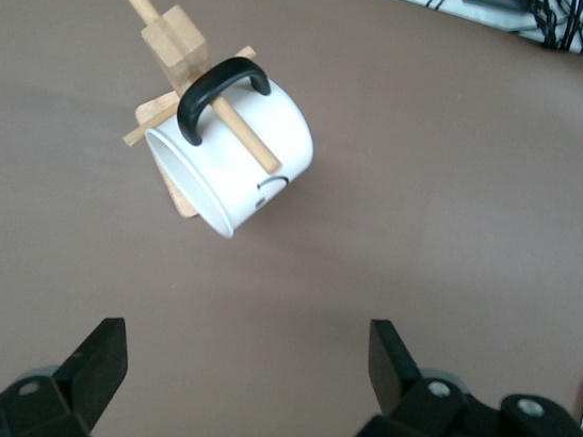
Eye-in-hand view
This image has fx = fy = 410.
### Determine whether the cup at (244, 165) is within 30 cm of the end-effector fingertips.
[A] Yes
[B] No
[A]

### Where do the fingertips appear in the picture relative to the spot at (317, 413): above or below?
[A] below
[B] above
[B]

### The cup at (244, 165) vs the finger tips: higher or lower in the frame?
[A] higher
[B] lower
[A]

